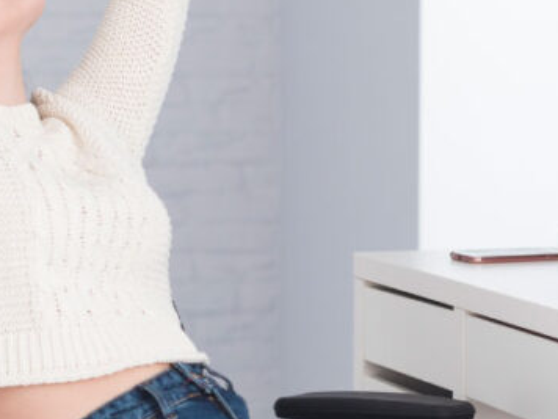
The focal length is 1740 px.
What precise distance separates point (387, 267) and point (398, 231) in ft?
3.93

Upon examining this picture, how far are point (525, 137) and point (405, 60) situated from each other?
0.90 ft

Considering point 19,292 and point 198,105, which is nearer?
point 19,292

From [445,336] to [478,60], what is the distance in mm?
1376

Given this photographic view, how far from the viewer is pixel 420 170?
3241 millimetres

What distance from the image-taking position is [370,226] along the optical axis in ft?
11.4

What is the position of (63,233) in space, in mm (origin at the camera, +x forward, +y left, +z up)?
(1733, 211, -23)

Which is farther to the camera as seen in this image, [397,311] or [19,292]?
[397,311]

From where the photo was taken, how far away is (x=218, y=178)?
4003mm

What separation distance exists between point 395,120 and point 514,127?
0.76 feet

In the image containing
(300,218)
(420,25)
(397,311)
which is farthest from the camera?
(300,218)

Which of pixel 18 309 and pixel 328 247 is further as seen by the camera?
pixel 328 247

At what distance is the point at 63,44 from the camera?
12.8ft

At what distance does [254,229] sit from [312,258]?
0.85 ft

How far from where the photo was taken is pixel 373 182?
137 inches

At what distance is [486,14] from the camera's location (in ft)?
10.7

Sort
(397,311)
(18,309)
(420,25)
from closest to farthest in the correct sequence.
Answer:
(18,309) → (397,311) → (420,25)

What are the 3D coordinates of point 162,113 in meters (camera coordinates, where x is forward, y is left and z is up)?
(3.90, 0.26, 0.21)

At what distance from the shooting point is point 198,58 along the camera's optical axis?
3977 millimetres

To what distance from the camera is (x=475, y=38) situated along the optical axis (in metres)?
3.28

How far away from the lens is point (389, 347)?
7.13 ft

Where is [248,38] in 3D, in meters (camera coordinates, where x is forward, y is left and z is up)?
(4.02, 0.07, 0.39)

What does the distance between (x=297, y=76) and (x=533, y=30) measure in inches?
29.8
